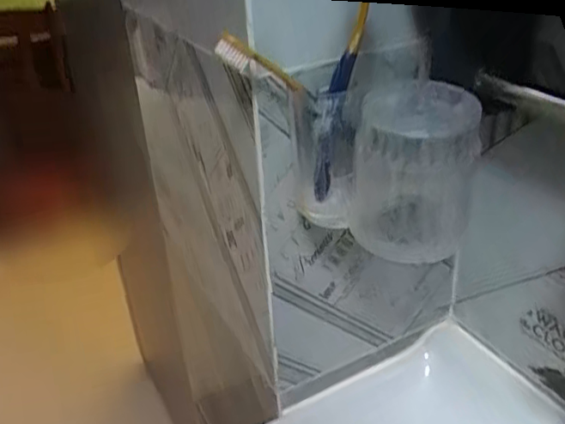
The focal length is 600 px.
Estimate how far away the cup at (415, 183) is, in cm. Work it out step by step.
Edge pixels: (414, 80), (414, 263)
True span ~ 11.7 cm
Span in the image = 263 - 80 = 183 px
Depth = focal length * true span / span in the image = 600 * 11.7 / 183 = 38.4 cm
